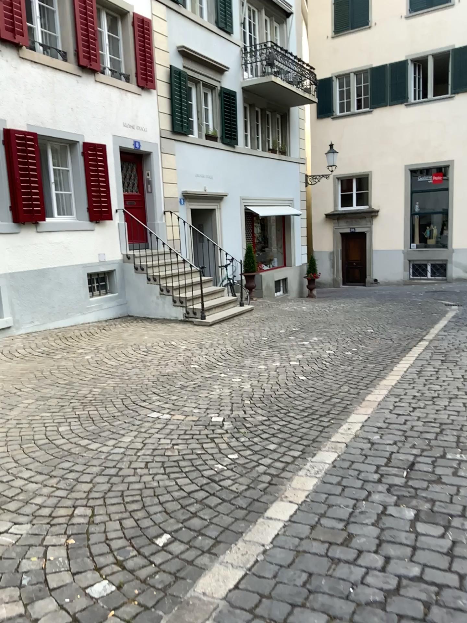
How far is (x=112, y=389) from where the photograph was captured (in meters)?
4.96

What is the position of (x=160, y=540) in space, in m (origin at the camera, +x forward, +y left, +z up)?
(2.43, 0.35, -1.08)

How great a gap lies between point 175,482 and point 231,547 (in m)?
0.78

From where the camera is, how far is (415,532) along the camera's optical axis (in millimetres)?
2422

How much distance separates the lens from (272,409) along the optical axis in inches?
173

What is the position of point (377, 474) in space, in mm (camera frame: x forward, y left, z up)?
(3068, -846, -978)

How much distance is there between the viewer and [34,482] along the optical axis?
9.94ft

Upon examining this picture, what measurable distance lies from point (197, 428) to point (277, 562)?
180cm

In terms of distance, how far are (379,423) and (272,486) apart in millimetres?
1325

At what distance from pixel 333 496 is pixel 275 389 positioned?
2156 millimetres

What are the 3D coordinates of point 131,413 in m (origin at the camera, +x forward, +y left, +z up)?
(4.29, 0.86, -0.86)

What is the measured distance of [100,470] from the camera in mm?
3219

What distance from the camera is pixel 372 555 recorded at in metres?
2.26

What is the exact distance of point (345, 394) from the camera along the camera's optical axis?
4.73 metres

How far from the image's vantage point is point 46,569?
220 centimetres

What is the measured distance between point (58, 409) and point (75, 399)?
0.28 meters

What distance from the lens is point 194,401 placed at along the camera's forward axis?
4.63 metres
